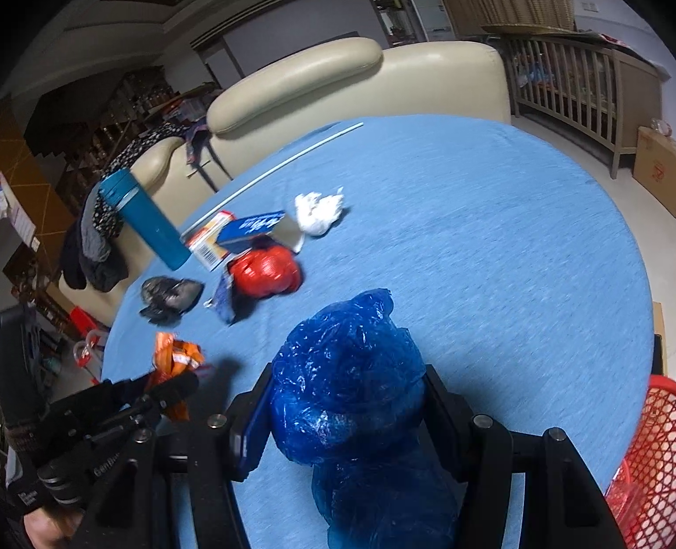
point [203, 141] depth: 68.9 centimetres
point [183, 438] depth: 6.5 centimetres
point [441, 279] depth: 21.1 centimetres
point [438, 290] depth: 20.5 centimetres
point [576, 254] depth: 16.8 centimetres
